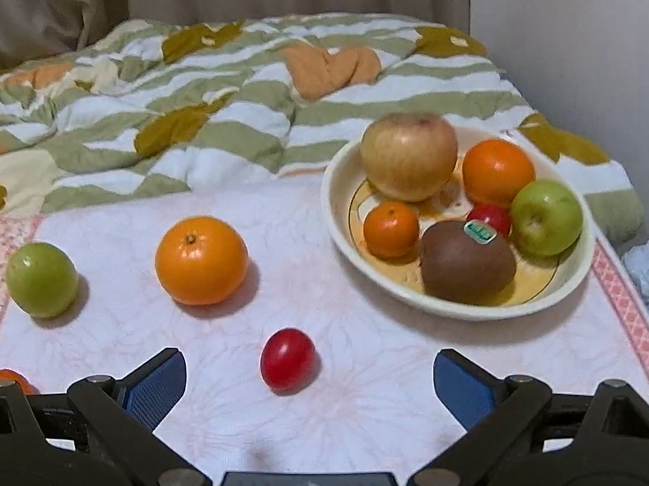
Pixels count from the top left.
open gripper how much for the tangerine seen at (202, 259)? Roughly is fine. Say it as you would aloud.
six centimetres
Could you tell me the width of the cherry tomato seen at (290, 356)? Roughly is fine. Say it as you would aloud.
three centimetres
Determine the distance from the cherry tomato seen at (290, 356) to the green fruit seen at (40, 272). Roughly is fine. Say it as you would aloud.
eighteen centimetres
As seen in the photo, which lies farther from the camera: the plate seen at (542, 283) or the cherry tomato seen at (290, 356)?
the plate
